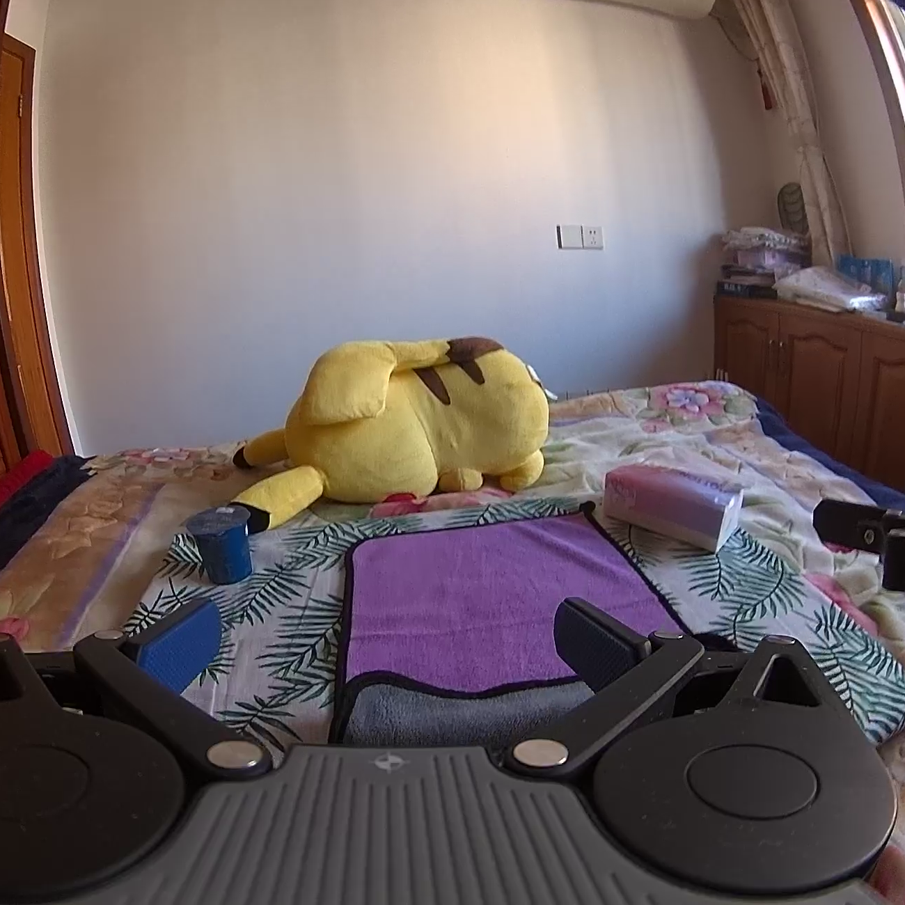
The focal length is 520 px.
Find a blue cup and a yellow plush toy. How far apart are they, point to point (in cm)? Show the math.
Blue cup: pixel (223, 544), depth ≈ 47.4 cm
Yellow plush toy: pixel (422, 439), depth ≈ 67.5 cm
Difference in the image plane ≈ 23.0 cm
Depth difference = 67.5 − 47.4 = 20.1 cm
Straight-line distance = √(difference in the image plane² + depth difference²) = √(23.0² + 20.1²) = 30.5 cm
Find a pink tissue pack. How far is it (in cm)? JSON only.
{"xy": [672, 509], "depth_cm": 47.9}
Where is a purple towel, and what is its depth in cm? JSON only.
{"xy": [477, 592], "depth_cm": 43.9}
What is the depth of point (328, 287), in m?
1.528
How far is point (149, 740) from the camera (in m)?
0.059
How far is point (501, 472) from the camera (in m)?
0.711
